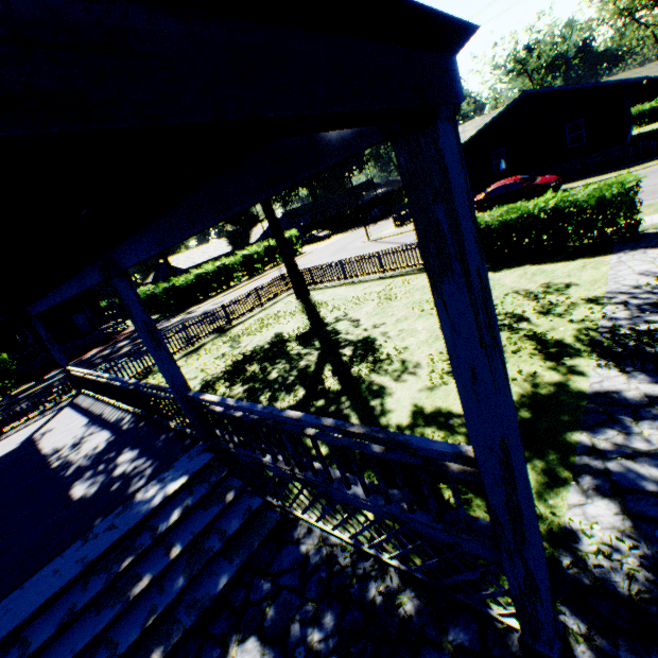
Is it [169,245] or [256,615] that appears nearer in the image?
[169,245]

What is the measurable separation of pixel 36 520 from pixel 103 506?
4.70 feet

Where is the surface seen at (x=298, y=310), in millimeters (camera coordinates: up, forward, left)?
(920, 16582, 1476)

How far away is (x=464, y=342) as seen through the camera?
194cm

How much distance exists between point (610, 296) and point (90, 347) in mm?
38322

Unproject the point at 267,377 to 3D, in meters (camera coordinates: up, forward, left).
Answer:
(-1.49, 10.52, 1.89)

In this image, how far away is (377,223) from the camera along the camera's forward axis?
153 feet

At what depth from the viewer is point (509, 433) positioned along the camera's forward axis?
83.2 inches

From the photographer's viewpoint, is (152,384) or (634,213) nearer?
(152,384)

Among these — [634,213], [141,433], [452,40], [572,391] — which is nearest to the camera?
[452,40]

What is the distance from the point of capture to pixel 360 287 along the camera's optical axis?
17017 millimetres

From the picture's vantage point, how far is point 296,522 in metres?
5.04

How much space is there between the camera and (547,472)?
4.42 m

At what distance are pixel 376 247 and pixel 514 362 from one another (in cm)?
2134

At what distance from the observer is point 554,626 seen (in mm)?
2795

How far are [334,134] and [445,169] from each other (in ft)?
2.41

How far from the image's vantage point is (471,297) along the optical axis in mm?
1791

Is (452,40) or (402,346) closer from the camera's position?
(452,40)

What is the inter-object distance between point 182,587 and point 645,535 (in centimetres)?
513

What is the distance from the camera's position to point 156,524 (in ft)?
15.4

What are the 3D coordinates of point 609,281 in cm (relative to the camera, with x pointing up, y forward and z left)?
(118, 853, -697)

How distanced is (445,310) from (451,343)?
0.21 metres

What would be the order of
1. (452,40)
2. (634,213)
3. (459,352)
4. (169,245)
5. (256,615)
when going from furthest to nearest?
(634,213), (256,615), (169,245), (459,352), (452,40)
